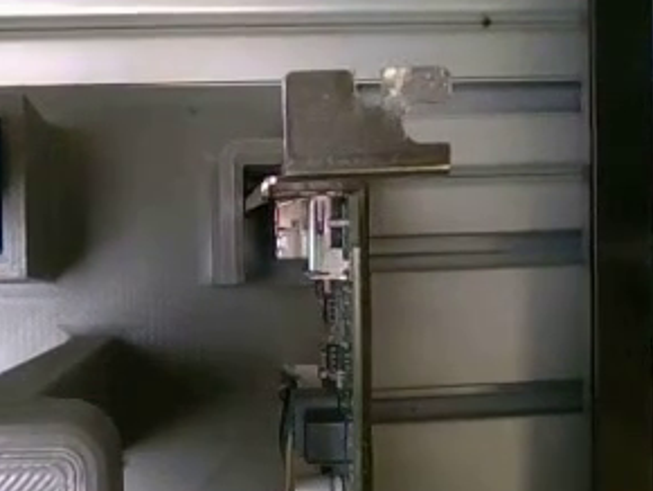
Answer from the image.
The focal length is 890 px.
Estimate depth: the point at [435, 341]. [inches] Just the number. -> 9.0
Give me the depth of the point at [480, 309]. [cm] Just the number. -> 23.1
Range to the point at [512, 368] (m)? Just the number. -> 0.232
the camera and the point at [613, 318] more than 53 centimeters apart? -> Nope.
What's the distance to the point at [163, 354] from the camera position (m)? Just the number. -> 0.212
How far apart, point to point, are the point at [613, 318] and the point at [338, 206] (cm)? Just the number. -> 10.9
